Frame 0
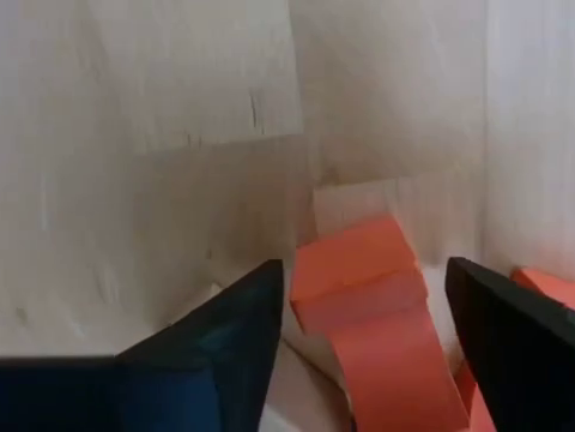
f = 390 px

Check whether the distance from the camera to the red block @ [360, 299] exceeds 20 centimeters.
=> No.
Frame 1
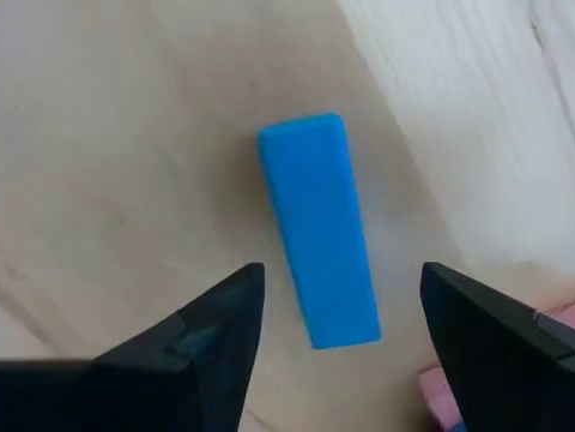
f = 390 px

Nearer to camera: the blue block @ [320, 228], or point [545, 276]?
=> The blue block @ [320, 228].
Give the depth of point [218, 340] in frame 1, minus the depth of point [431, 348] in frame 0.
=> -2.1 centimeters.
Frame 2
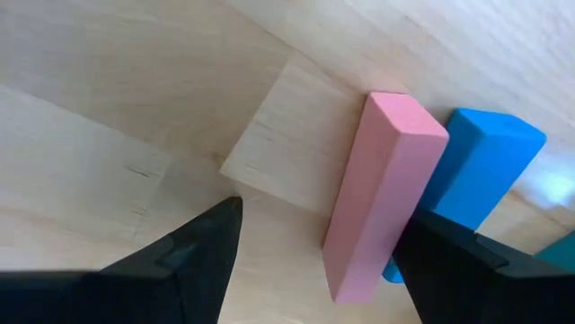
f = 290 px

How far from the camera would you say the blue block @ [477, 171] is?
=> 9.1 centimeters.
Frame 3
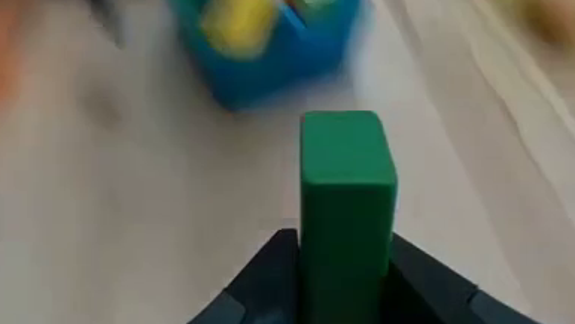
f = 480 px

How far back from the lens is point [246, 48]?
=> 32.4 centimeters.
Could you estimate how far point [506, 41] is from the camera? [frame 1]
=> 11.0 centimeters.
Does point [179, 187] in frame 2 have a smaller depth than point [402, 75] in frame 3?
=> Yes.
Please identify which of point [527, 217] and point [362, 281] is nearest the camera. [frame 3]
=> Point [362, 281].
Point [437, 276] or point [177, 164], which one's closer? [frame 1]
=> Point [437, 276].
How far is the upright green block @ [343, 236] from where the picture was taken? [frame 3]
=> 8.3 centimeters.
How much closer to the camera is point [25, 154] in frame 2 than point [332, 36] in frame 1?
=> 2.7 centimeters.
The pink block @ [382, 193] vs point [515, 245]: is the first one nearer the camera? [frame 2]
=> Yes.
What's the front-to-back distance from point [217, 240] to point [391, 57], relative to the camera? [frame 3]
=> 9.8 centimeters.
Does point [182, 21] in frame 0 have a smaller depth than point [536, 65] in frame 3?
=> Yes.
